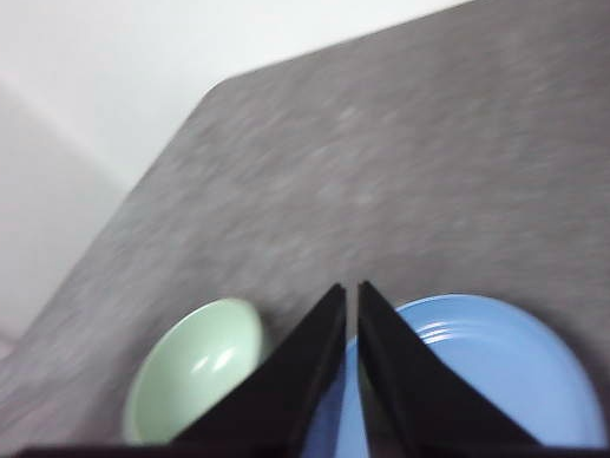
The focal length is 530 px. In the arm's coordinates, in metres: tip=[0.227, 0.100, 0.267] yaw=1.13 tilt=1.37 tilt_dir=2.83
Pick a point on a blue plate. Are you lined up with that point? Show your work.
Blue plate: pixel (492, 365)
Spot straight below the gripper: below the picture
Gap right in the picture ≈ -0.037 m
Gap up in the picture ≈ 0.141 m
Picture right, in the arm's axes = (cos(yaw), sin(yaw)) = (cos(1.13), sin(1.13)) = (0.427, 0.904)
Picture up, in the arm's axes = (-sin(yaw), cos(yaw)) = (-0.904, 0.427)
Move = gap right · picture right + gap up · picture up = -0.037 · (0.427, 0.904) + 0.141 · (-0.904, 0.427) = (-0.143, 0.027) m
Target = tip + move = (0.227, 0.100) + (-0.143, 0.027) = (0.084, 0.127) m
Distance to move = √((-0.143)² + 0.027²) = 0.146 m
Lined up (within 0.02 m)? 0.146 ≥ 0.02, so no
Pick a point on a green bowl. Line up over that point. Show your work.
Green bowl: pixel (192, 380)
Spot straight below the gripper: below the picture
Gap right in the picture ≈ -0.307 m
Gap up in the picture ≈ 0.212 m
Picture right, in the arm's axes = (cos(yaw), sin(yaw)) = (cos(1.13), sin(1.13)) = (0.427, 0.904)
Picture up, in the arm's axes = (-sin(yaw), cos(yaw)) = (-0.904, 0.427)
Move = gap right · picture right + gap up · picture up = -0.307 · (0.427, 0.904) + 0.212 · (-0.904, 0.427) = (-0.323, -0.187) m
Target = tip + move = (0.227, 0.100) + (-0.323, -0.187) = (-0.096, -0.087) m
Distance to move = √((-0.323)² + (-0.187)²) = 0.373 m
Lined up before moving (within 0.02 m)? 0.373 ≥ 0.02, so no
